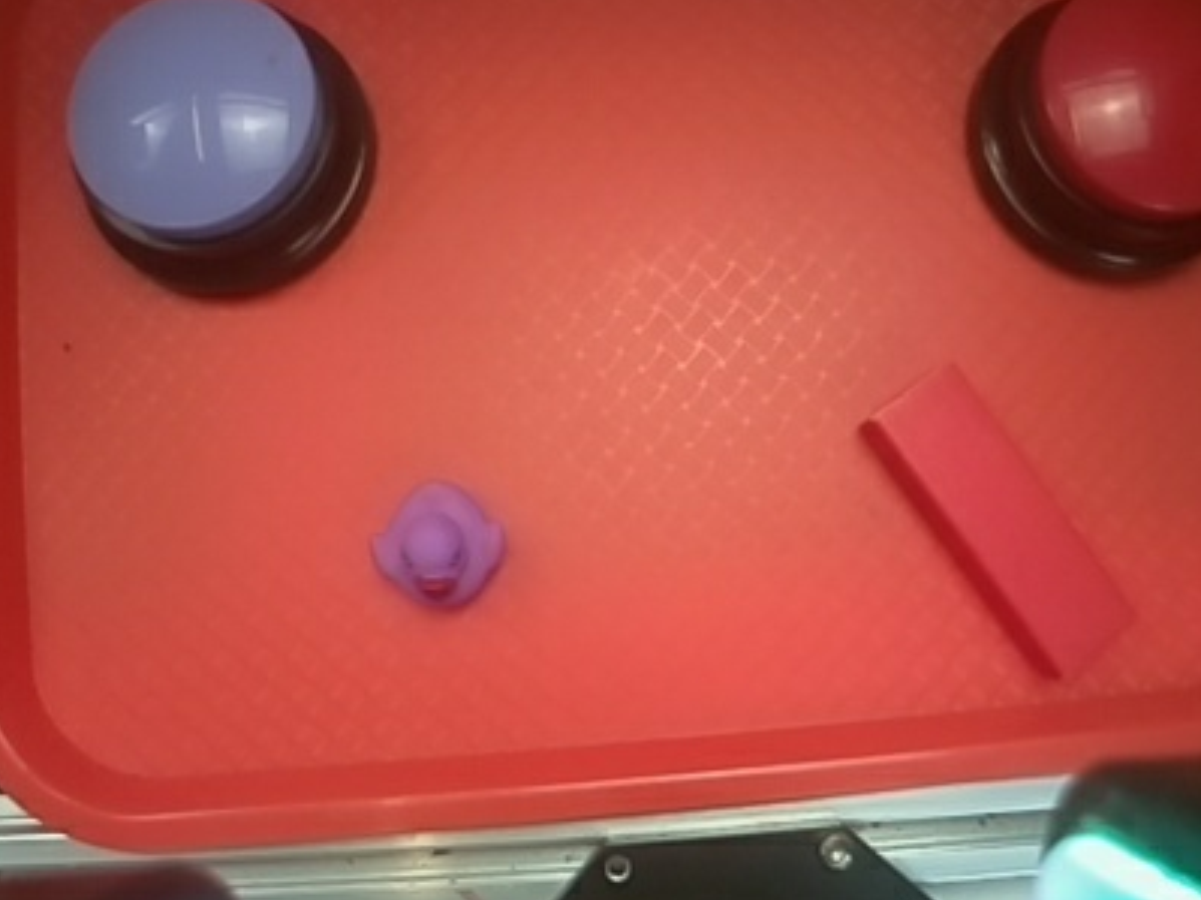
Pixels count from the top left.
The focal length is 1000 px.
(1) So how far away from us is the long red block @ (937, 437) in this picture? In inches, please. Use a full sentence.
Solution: The z-distance from the camera to the long red block @ (937, 437) is 11.3 inches.
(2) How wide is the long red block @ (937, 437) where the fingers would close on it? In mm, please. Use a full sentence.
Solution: The long red block @ (937, 437) has a width of 33 millimetres.
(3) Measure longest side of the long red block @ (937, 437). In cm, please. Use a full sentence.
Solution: In the real world, the longest dimension of the long red block @ (937, 437) is about 9.4 centimetres.
